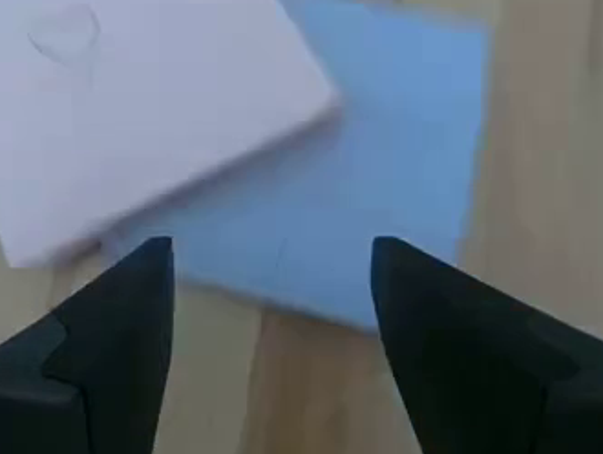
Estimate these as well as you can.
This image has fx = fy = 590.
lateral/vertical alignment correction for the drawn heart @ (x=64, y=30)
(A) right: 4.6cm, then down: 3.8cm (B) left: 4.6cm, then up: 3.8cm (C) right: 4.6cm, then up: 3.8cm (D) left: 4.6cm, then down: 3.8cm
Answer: B
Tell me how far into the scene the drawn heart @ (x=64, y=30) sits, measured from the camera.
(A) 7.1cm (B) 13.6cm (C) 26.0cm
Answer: B
